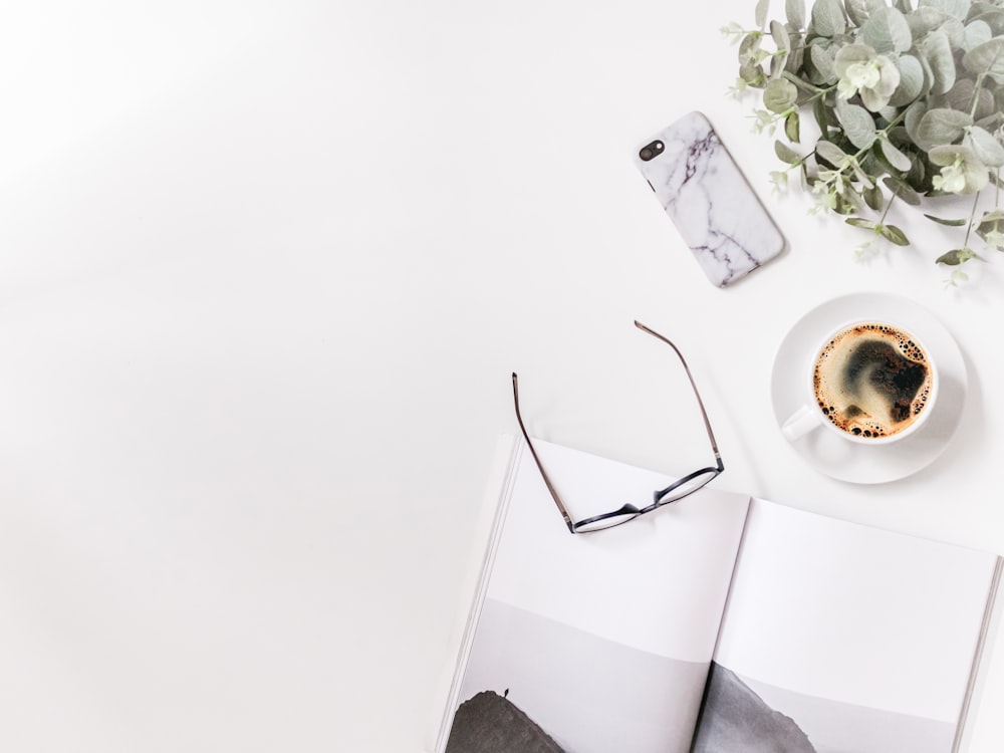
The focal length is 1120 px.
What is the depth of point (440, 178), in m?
0.94
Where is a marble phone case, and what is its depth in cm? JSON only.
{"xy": [709, 200], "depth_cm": 91.8}
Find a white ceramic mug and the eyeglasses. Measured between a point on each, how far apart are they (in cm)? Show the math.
White ceramic mug: at (847, 351), depth: about 87.5 cm
Eyeglasses: at (659, 494), depth: about 88.3 cm
Difference in the image plane: about 18.4 cm
Depth difference = 88.3 - 87.5 = 0.8 cm
Total distance = sqrt(difference in the image plane^2 + depth difference^2) = sqrt(18.4^2 + 0.8^2) = 18.4 cm
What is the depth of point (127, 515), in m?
0.96
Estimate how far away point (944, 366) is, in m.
0.89
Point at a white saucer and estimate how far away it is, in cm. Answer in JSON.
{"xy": [850, 452], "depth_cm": 89.2}
